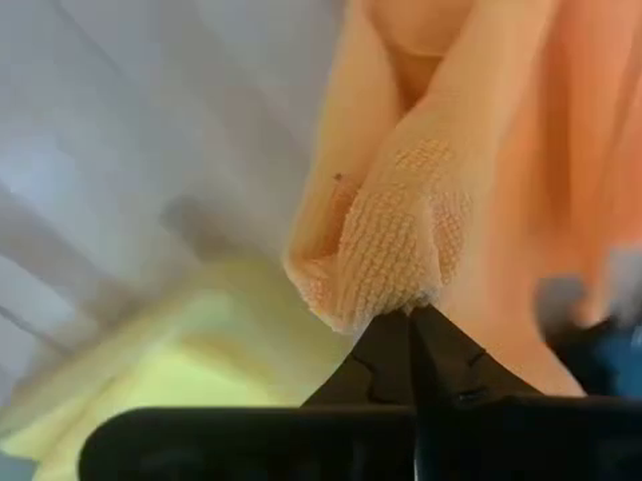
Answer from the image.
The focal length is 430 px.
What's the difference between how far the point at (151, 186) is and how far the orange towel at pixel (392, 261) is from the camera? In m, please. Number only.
0.125

